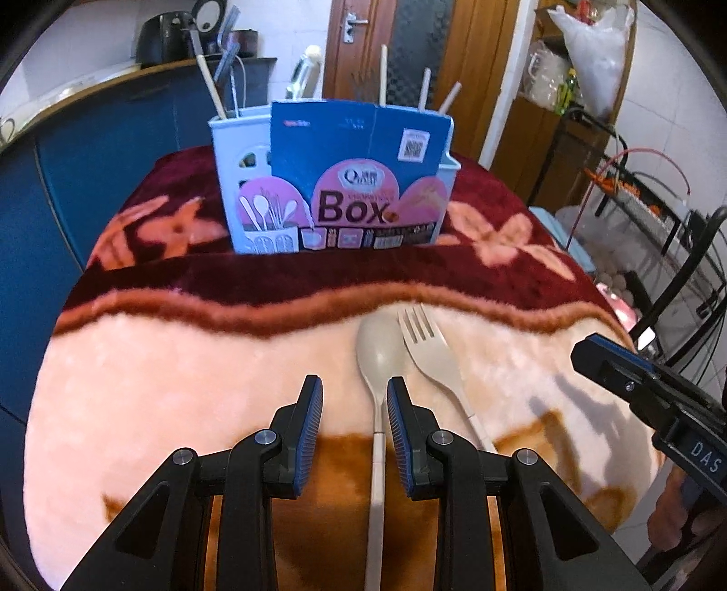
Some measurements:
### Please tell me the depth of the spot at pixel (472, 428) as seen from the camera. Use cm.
I'd say 13.6 centimetres.

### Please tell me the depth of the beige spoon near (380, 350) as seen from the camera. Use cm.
I'd say 15.9 centimetres.

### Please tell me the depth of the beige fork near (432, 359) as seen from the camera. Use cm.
I'd say 16.4 centimetres.

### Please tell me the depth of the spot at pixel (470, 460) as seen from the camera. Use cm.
I'd say 6.6 centimetres.

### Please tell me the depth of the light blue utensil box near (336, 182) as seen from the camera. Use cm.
I'd say 17.5 centimetres.

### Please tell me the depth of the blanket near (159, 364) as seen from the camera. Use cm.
I'd say 14.0 centimetres.

